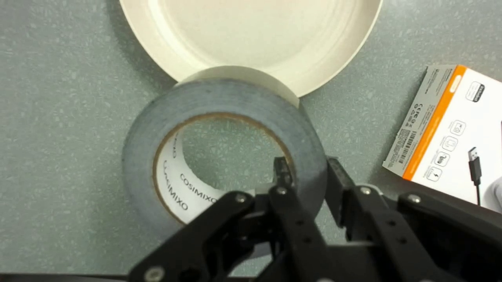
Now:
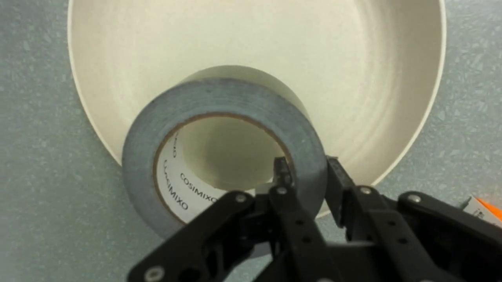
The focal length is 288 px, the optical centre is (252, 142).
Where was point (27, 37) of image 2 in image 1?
out of view
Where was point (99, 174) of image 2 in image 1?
[126, 97]
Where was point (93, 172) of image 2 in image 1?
[121, 97]
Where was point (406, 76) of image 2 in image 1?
out of view
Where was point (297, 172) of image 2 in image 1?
moved
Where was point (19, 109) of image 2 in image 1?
[50, 43]
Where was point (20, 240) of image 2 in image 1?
[45, 185]
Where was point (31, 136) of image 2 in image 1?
[61, 68]
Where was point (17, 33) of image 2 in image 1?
out of view
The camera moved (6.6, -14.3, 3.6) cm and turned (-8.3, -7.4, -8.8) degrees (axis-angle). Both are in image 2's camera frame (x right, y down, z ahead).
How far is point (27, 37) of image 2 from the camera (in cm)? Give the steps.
In image 1: out of view, so can't triangulate
Estimated depth ≈ 24.0 cm
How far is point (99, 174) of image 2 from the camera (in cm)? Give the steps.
In image 1: (126, 97)
Lens distortion: small
With the camera's turn undone = (126, 97) rotated by (8.3, 7.4, 8.8) degrees = (176, 40)
Parallax in y = 40 - 174 = -134 px
Pixels from centre = 40 - 142 = -102 px
Depth = (focal length · move down - pixels from centre · move ahead) / parallax = (288 · (-14.3) - (-102) · 3.6) / (-134) = (-4118.4 - (-367.2)) / (-134) = -3751.2 / (-134) = 28.0 cm
